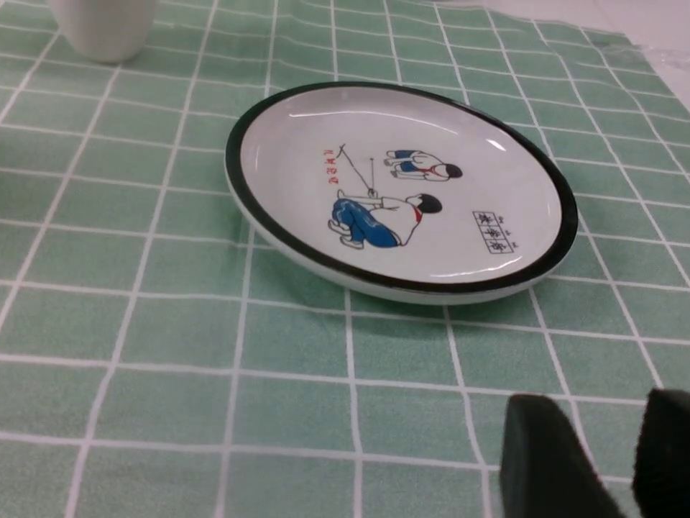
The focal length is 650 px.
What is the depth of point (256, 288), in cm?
30.3
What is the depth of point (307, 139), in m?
0.39
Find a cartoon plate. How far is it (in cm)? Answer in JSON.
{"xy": [392, 129], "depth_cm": 41.1}
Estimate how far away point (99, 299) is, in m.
0.28
